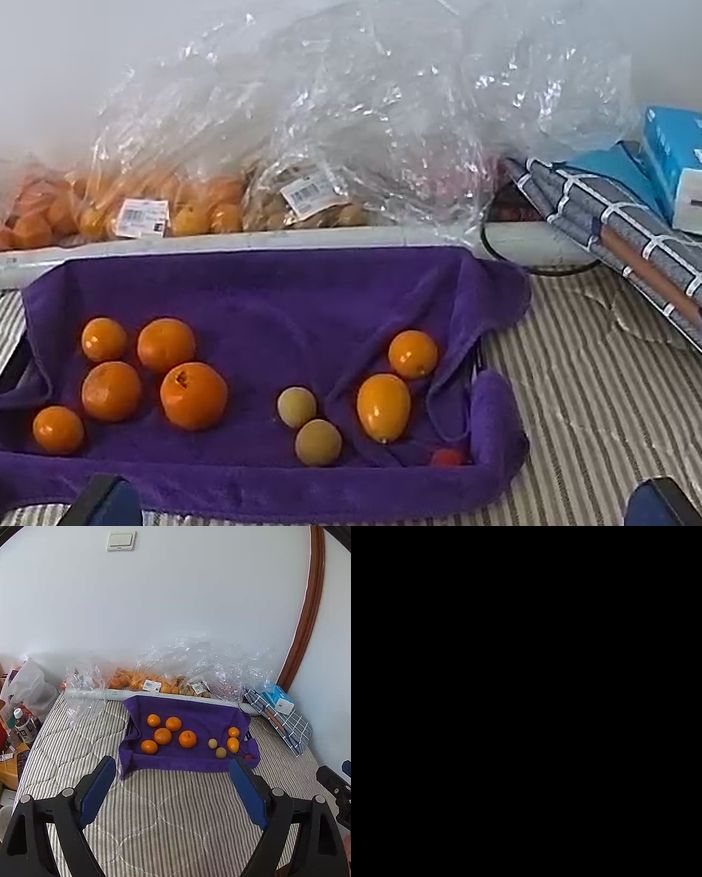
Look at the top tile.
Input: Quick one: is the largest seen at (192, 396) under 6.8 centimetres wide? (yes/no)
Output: yes
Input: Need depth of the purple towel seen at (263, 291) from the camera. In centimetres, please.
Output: 50.6 centimetres
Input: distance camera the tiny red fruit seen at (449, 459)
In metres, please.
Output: 0.359 metres
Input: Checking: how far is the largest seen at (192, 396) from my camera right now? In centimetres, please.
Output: 39.2 centimetres
